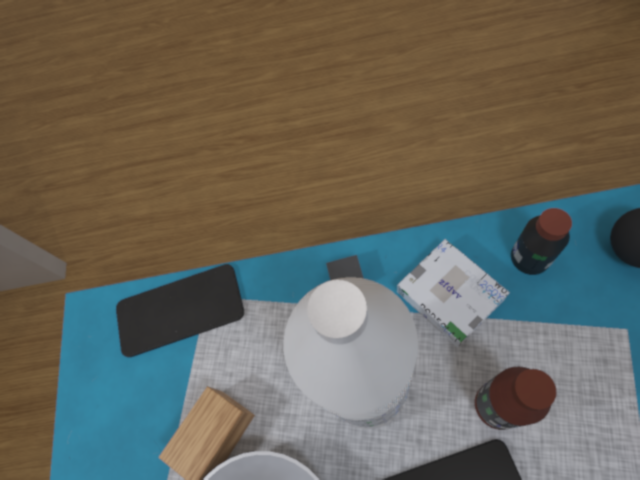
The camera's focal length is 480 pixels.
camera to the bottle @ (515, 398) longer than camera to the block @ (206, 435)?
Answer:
no
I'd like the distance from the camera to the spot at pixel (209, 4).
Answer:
approximately 197.3 centimetres
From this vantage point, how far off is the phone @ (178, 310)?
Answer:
approximately 58.1 centimetres
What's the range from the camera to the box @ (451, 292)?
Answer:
approximately 52.4 centimetres
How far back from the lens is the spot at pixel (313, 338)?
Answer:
approximately 26.7 centimetres
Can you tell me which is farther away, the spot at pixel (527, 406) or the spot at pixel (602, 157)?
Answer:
the spot at pixel (602, 157)
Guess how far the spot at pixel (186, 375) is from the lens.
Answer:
approximately 55.6 centimetres
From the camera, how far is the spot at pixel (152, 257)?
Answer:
approximately 152.9 centimetres
